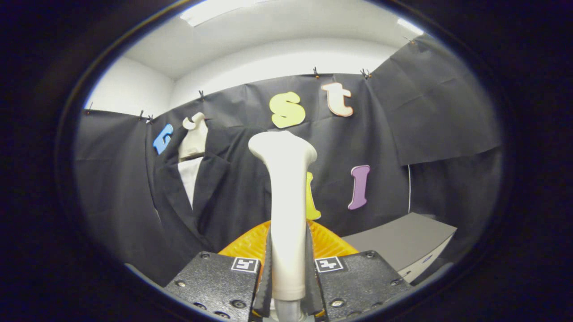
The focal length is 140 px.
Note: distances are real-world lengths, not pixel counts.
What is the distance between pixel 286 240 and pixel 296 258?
0.059ft

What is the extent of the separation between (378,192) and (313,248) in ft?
2.090

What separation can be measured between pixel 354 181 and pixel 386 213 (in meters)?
0.286

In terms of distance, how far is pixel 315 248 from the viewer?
86mm

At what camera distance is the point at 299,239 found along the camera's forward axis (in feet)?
0.317

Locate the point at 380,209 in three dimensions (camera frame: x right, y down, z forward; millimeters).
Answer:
(439, 254, 574)

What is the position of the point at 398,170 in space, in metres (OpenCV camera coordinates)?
(0.531, 0.038, 0.561)

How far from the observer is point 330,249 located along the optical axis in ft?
0.270

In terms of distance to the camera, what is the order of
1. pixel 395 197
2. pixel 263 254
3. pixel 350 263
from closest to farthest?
pixel 350 263 < pixel 263 254 < pixel 395 197

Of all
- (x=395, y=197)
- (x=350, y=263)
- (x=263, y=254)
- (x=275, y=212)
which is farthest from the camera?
(x=395, y=197)

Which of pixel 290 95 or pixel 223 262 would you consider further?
pixel 290 95

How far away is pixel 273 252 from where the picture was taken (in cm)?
8.8

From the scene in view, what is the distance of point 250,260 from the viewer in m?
0.063

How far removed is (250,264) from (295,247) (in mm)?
42

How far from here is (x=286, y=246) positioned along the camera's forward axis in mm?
91

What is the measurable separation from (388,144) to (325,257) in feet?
2.315

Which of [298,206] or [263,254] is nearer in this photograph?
[263,254]

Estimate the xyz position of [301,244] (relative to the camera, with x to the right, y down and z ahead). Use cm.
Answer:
(0.8, 7.1, 9.4)

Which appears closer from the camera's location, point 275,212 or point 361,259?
point 361,259

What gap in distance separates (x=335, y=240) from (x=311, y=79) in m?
0.769

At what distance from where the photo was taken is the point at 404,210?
1.791 feet

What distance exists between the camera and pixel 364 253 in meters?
0.063

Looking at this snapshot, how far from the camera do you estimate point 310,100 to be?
618 mm
